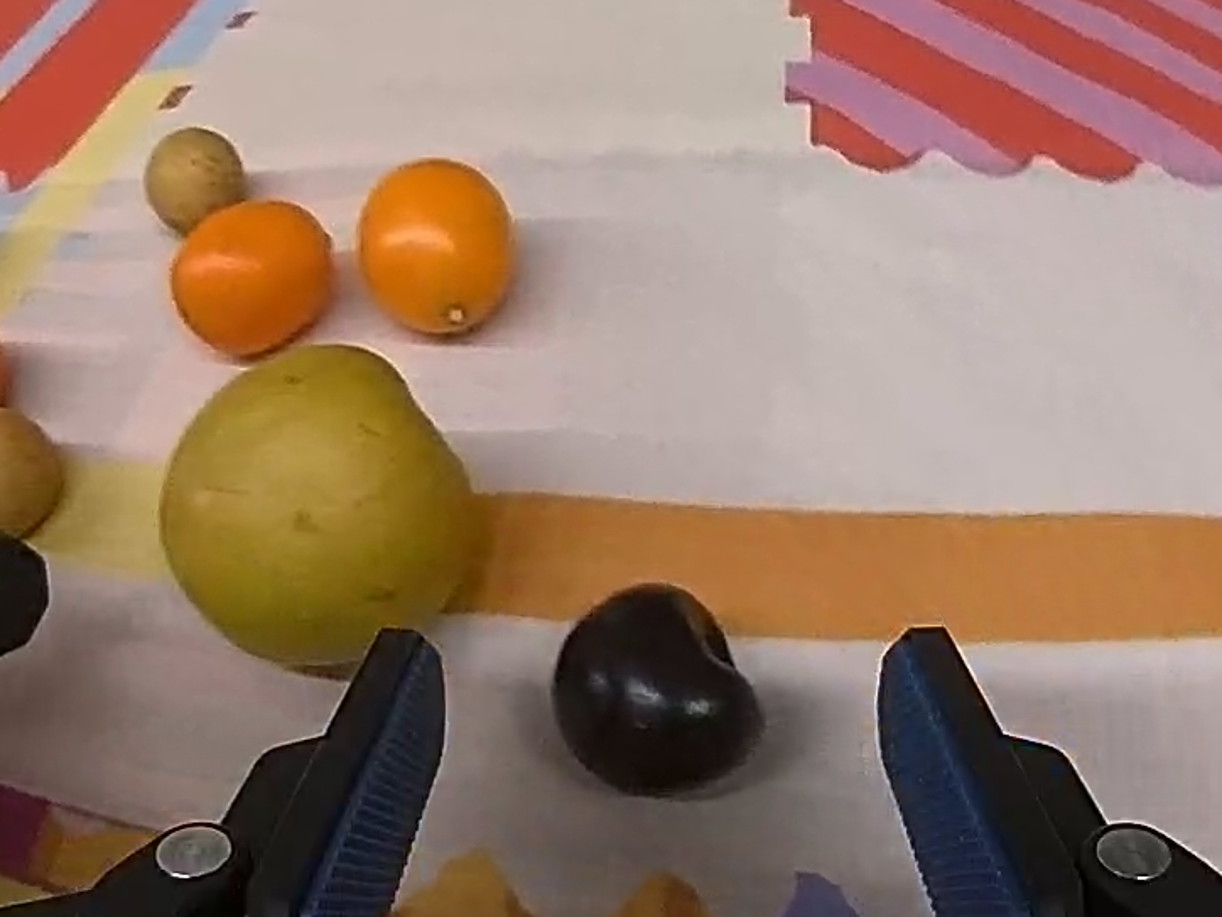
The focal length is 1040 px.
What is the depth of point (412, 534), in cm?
14.0
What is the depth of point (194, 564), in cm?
13.8
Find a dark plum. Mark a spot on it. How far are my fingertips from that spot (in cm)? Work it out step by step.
Where the fingertips would meet: at (670, 662), depth ≈ 12.9 cm
Dark plum: at (659, 710), depth ≈ 13.1 cm
Forward = object depth - fingertip depth = 13.1 - 12.9 = 0.2 cm
Right of the fingertips ≈ -0.1 cm
Down from the fingertips ≈ 0.7 cm
Straight-line distance = √(forward² + right² + down²) = √(0.2² + (-0.1)² + 0.7²) = 0.7 cm
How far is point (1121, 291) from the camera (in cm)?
20.9
